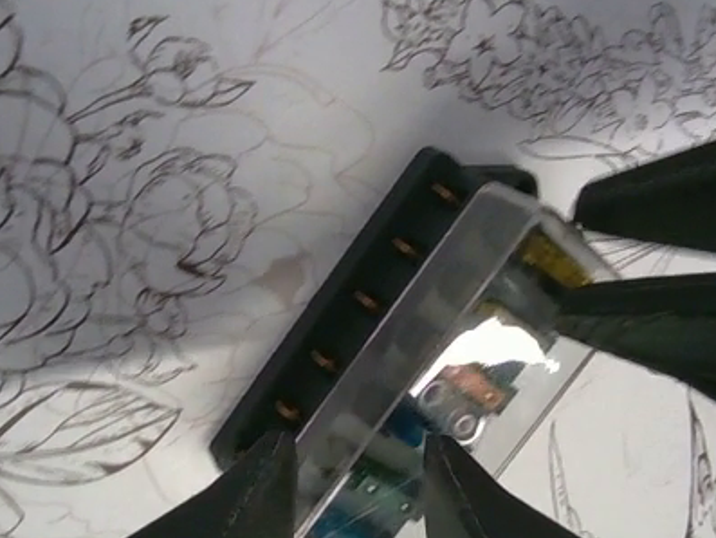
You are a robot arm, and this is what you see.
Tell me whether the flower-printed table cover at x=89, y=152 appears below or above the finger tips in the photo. above
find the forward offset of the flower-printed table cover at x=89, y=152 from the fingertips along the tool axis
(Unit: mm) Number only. 40
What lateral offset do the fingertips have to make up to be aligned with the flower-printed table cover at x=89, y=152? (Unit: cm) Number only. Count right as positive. -4.9
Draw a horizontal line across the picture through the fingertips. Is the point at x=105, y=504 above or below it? below
